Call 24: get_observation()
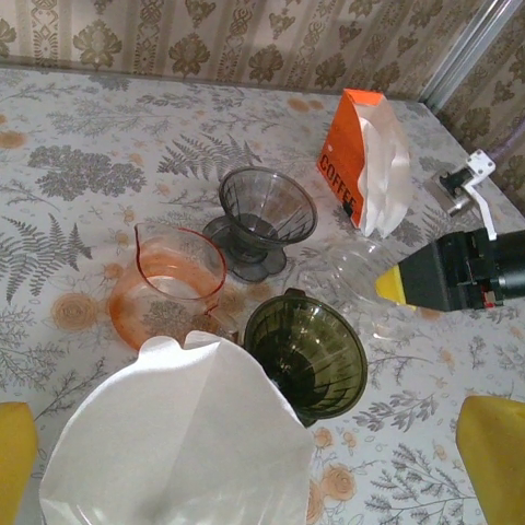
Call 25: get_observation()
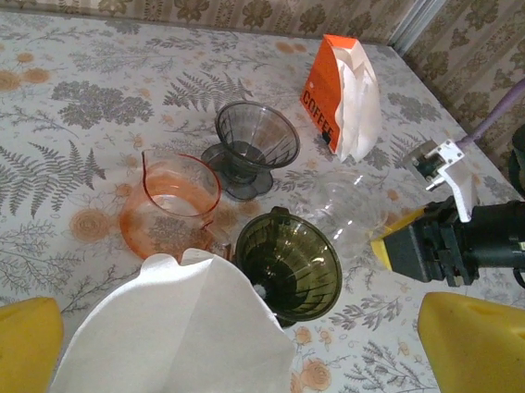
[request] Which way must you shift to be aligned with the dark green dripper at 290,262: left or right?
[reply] right
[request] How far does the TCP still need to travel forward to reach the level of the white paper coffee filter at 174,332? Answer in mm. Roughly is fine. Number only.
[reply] 68
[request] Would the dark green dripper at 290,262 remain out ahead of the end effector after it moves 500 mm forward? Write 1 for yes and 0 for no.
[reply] 0
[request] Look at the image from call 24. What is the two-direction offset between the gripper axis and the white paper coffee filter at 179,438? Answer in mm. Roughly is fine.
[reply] 30 to the left / 94 down
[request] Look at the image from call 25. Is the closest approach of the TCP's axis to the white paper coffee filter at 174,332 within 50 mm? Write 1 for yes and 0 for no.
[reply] 0
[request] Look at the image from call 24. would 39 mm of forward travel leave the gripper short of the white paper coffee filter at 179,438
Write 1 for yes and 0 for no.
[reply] 1
